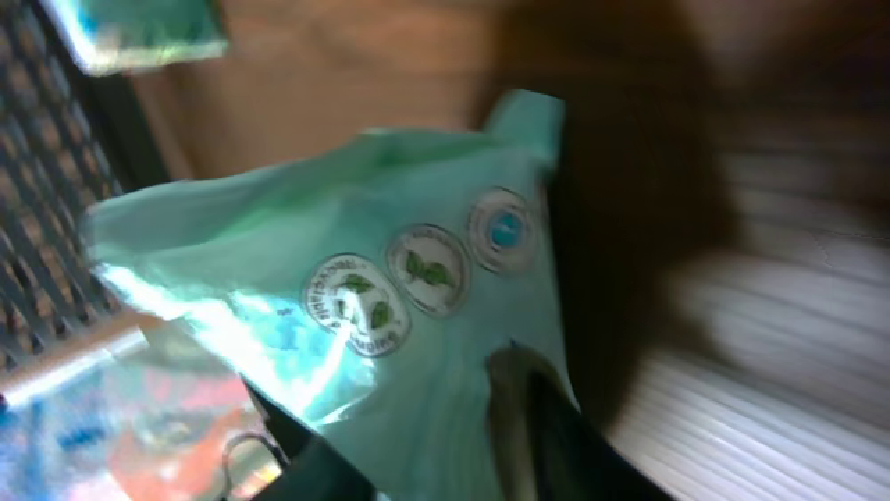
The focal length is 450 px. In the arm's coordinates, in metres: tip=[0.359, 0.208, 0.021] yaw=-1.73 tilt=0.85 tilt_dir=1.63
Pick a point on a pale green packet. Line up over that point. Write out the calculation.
Pale green packet: at (351, 265)
Going straight down, the gripper lands at: (543, 335)
Offset right in the image ≈ -0.001 m
Offset up in the image ≈ 0.044 m
Image right, in the arm's axes = (cos(yaw), sin(yaw)) = (cos(-1.73), sin(-1.73)) = (-0.159, -0.987)
Image up, in the arm's axes = (-sin(yaw), cos(yaw)) = (0.987, -0.159)
Move = offset right × image right + offset up × image up = -0.001 × (-0.159, -0.987) + 0.044 × (0.987, -0.159) = (0.044, -0.006) m
New position = tip + move = (0.359, 0.208) + (0.044, -0.006) = (0.403, 0.202) m
Distance to move = √(0.044² + (-0.006)²) = 0.044 m
Lined up already (within 0.02 m)? 0.044 ≥ 0.02, so no
